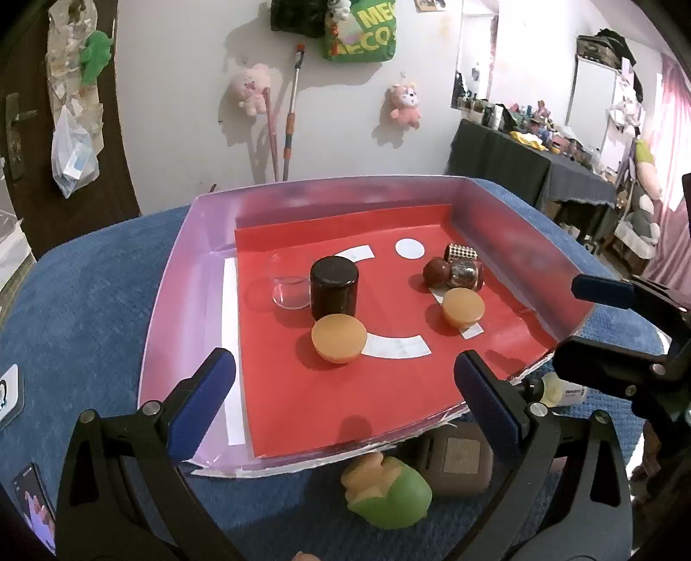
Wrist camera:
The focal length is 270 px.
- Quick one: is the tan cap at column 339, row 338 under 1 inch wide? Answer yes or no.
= No.
